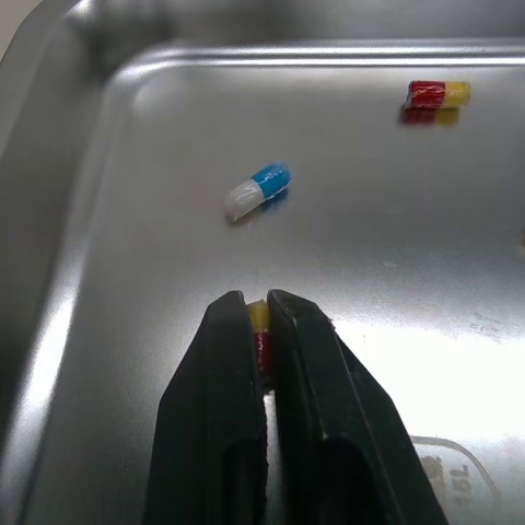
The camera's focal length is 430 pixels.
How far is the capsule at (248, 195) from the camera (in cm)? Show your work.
True size ≈ 2.1 cm
Edges: (225, 212), (288, 168)
Apparent size = √((288 - 225)² + (212 - 168)²) = 77 px
Distance = focal length · true size / apparent size = 430 · 2.1 / 77 = 11.7 cm
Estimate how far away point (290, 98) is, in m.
0.145
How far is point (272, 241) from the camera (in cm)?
11.7
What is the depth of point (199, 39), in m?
0.145
